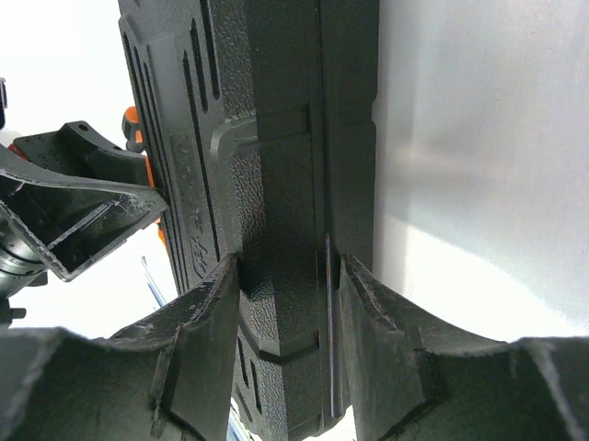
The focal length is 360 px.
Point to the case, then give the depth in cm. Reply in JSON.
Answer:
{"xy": [277, 139], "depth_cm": 12.0}

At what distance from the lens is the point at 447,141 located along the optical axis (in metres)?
0.13

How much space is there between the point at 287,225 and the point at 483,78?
0.261ft

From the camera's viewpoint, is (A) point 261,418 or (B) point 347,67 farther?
(A) point 261,418

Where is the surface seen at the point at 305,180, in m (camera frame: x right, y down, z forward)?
(0.003, -0.014, 0.130)

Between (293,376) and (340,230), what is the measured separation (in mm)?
66

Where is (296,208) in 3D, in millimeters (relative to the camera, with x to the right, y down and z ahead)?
(0, -4, 131)

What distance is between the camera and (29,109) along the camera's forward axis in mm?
644

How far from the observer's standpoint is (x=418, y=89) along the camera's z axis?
0.13m

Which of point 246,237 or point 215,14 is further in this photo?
point 246,237

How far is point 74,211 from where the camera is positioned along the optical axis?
22.8cm

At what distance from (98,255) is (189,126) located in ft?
0.41

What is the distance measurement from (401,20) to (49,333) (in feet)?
0.46

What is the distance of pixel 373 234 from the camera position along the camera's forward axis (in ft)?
0.52

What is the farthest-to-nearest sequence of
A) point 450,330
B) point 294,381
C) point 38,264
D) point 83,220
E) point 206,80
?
point 38,264 → point 83,220 → point 294,381 → point 206,80 → point 450,330

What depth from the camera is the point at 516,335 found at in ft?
0.41

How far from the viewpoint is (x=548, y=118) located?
0.328ft

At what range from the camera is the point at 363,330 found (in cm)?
8.7
